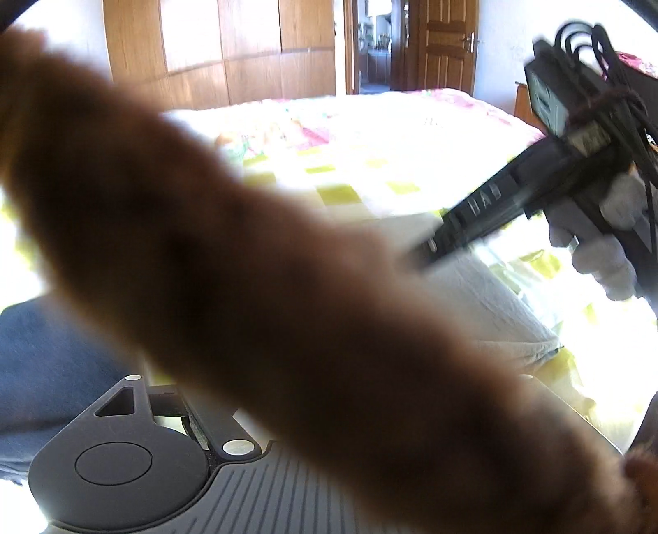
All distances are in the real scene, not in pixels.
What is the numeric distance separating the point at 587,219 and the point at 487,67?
283.8cm

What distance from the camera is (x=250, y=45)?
1.693 metres

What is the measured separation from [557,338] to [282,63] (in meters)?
2.443

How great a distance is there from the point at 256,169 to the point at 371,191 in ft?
0.794

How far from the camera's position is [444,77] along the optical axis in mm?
2373

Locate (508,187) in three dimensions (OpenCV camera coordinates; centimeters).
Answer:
(9.1, -4.9, 13.2)

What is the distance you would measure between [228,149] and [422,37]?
3.087m

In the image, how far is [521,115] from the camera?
1.429 m

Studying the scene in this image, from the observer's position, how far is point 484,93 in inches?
81.88

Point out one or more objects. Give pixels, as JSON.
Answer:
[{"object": "blurred brown furry cloth", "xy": [267, 288]}]

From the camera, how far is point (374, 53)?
3566mm

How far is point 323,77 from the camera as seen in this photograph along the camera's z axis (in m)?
2.052

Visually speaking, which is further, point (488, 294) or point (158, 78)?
point (158, 78)

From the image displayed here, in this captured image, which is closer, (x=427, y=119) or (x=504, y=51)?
(x=427, y=119)

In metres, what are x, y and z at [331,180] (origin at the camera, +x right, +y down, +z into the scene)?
(0.002, -0.173, 0.497)

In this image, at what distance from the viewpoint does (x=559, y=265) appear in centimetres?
31.5

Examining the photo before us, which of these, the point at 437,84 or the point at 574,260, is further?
the point at 437,84

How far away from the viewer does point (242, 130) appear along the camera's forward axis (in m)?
0.783
